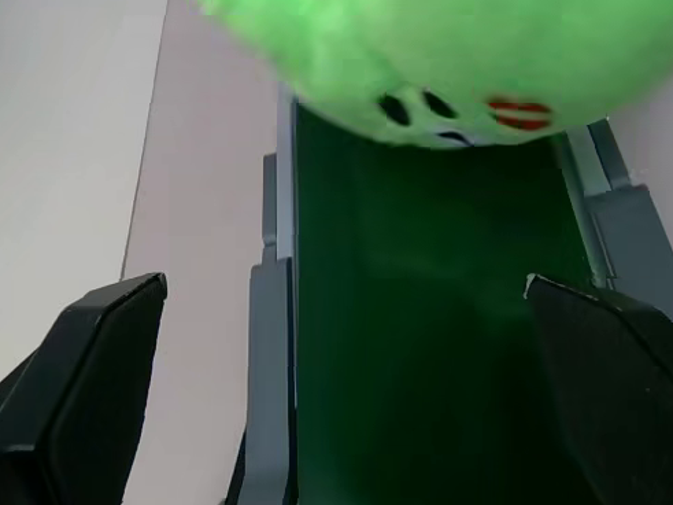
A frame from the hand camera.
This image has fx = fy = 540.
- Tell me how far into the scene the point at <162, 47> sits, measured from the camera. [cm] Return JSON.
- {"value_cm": 38}
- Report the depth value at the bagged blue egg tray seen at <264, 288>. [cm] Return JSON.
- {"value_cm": null}
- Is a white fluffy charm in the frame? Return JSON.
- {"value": false}
